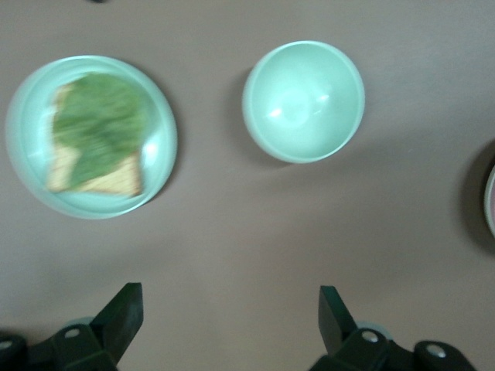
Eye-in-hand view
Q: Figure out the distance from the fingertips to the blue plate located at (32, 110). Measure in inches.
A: around 14.8 inches
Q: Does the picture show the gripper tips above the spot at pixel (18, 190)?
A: no
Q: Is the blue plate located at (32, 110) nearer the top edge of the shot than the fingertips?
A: yes
